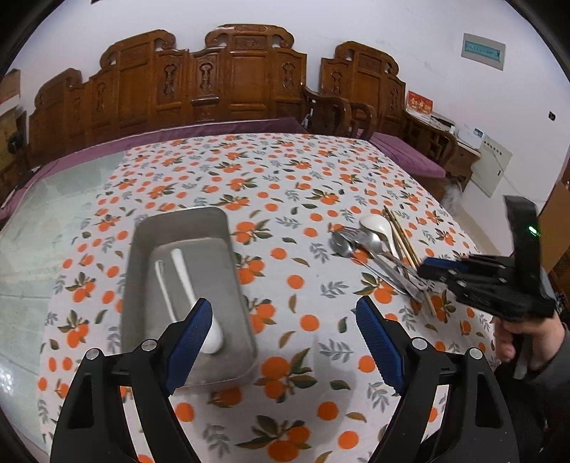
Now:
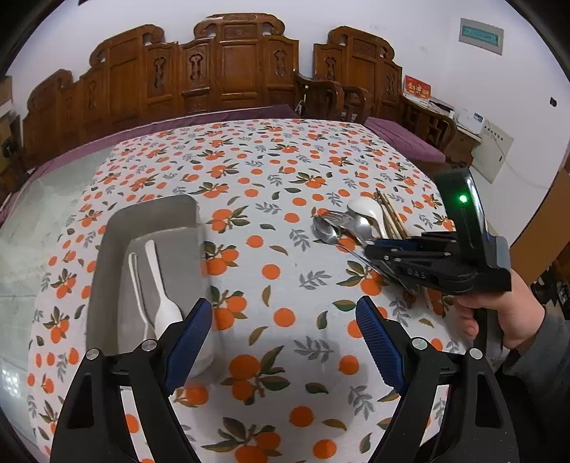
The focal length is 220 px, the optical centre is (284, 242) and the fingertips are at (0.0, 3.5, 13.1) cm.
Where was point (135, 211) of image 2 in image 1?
[163, 219]
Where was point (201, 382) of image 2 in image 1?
[235, 384]
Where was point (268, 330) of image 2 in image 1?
[296, 334]
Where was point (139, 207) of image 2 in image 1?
[168, 216]
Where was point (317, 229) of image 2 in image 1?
[334, 244]
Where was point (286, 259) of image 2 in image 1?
[308, 270]
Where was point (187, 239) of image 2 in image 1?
[215, 249]
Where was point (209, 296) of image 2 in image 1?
[240, 303]
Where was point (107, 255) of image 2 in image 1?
[136, 262]
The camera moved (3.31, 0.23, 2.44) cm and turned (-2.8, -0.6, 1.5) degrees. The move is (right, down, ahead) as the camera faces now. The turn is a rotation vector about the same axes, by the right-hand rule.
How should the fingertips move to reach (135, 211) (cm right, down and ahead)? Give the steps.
Match in image 1: (163, 219)
Lens distortion: too large to triangulate
Depth ~ 23.2 cm
Right of the camera ~ -19.2 cm
Down from the camera ~ -4.0 cm
Offset = (right, down, depth) - fingertips = (-19.2, -4.0, 23.2) - (0.0, 3.5, 13.1) = (-19.2, -7.5, 10.1) cm
Between the fingers? no
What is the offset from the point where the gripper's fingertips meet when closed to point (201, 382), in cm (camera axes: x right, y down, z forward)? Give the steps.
Match in image 1: (235, 384)
Lens distortion: too large to triangulate
Depth ~ 15.1 cm
Right of the camera ~ -7.2 cm
Down from the camera ~ 12.1 cm
Offset = (right, down, depth) - fingertips = (-7.2, 12.1, 15.1) - (0.0, 3.5, 13.1) = (-7.2, 8.6, 2.0) cm
Between the fingers? no
